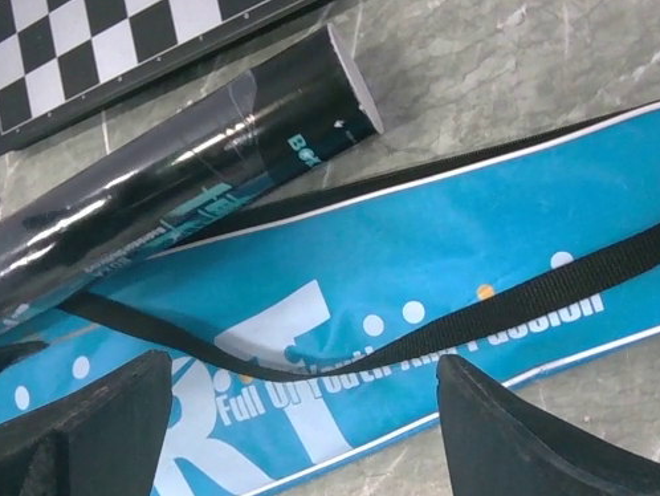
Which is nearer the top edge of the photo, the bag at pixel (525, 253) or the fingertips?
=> The bag at pixel (525, 253).
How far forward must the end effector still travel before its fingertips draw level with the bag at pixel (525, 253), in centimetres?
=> About 11.7 cm.
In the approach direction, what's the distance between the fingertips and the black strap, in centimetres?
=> About 9.9 cm.
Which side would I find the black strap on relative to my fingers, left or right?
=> Right.
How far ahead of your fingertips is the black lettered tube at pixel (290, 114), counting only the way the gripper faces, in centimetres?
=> About 17.9 cm.
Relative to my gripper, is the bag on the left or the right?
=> Right.
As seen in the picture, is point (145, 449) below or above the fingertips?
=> Below.
